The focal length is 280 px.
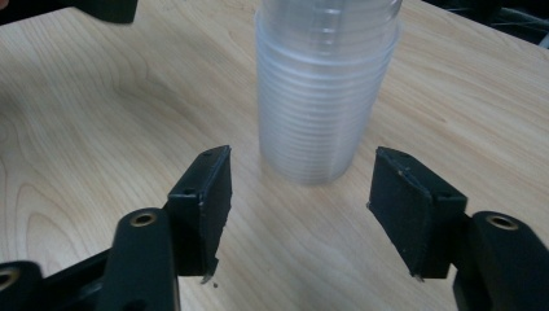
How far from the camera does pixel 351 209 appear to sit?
185 mm

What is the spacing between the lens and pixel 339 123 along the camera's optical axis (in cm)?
15.5

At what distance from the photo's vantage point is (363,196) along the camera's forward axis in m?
0.191

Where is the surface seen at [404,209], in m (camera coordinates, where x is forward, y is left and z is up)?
(0.081, -0.038, -0.016)

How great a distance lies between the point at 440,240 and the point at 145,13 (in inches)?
15.35

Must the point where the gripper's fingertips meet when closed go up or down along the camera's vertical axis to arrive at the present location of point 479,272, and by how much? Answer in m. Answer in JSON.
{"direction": "down", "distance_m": 0.020}

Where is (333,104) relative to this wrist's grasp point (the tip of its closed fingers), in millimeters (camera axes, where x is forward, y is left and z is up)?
(29, -21, 32)

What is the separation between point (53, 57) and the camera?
0.930 feet

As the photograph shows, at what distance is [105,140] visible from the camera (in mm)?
217

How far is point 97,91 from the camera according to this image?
0.253 m

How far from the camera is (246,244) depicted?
169 millimetres

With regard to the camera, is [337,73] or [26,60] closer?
[337,73]

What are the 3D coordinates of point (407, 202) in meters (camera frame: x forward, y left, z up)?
(0.079, -0.038, -0.013)

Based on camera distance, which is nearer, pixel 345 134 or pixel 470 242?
pixel 470 242

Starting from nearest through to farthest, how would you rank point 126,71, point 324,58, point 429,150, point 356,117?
point 324,58 → point 356,117 → point 429,150 → point 126,71

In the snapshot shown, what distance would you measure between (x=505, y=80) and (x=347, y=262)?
0.827ft

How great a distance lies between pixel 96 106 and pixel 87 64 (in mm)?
70

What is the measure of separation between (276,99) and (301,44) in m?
0.033

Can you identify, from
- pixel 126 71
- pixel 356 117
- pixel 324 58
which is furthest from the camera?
pixel 126 71

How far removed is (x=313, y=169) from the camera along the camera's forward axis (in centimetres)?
18.2

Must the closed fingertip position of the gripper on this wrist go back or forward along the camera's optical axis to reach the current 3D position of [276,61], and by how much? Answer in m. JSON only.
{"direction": "forward", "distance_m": 0.020}

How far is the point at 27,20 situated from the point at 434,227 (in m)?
0.453

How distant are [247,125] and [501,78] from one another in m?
0.255

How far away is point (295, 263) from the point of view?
0.162 metres

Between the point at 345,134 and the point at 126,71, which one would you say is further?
the point at 126,71

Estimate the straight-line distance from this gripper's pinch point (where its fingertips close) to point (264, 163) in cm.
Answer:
9.5

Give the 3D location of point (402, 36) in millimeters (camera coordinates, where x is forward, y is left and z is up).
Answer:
(320, -146, 135)
